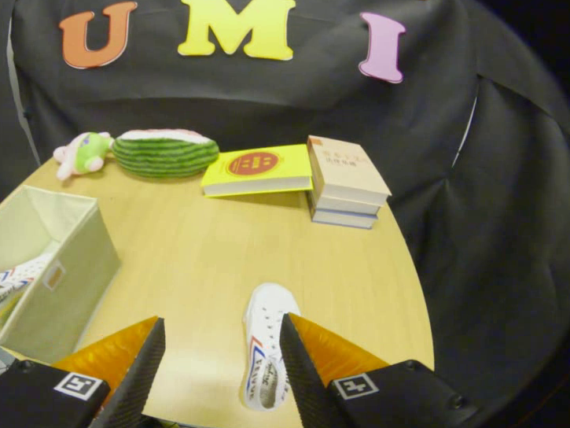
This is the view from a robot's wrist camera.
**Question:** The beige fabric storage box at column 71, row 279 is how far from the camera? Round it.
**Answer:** The range from the camera to the beige fabric storage box at column 71, row 279 is 26 centimeters.

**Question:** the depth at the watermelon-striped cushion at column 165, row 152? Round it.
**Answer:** The distance from the camera to the watermelon-striped cushion at column 165, row 152 is 57 centimeters.

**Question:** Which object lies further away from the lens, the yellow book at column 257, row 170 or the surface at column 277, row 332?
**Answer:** Checking the yellow book at column 257, row 170 against the surface at column 277, row 332, the farther from the camera turns out to be the yellow book at column 257, row 170.

